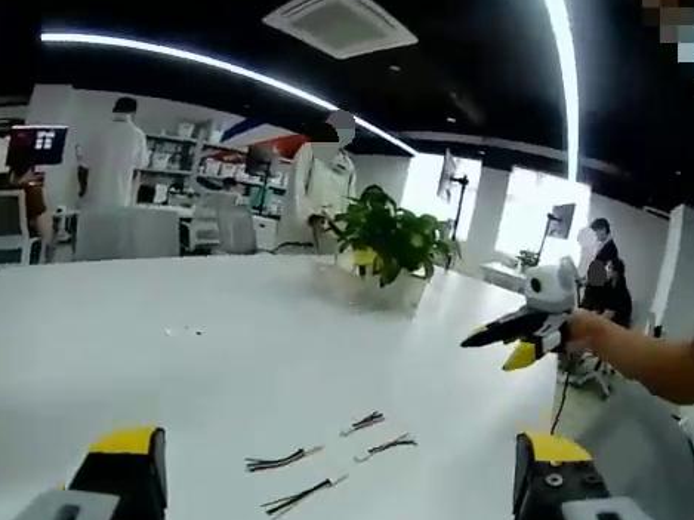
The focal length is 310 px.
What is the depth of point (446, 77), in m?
3.078
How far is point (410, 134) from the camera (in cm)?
572.2
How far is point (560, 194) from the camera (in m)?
4.549
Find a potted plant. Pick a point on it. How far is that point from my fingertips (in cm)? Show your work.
Where the fingertips would meet: pixel (338, 411), depth ≈ 12.4 cm
Potted plant: pixel (394, 246), depth ≈ 84.2 cm
Forward = object depth − fingertip depth = 84.2 − 12.4 = 71.8 cm
Right of the fingertips ≈ 13.8 cm
Down from the fingertips ≈ -17.2 cm
Distance = √(forward² + right² + down²) = √(71.8² + 13.8² + (-17.2)²) = 75.1 cm
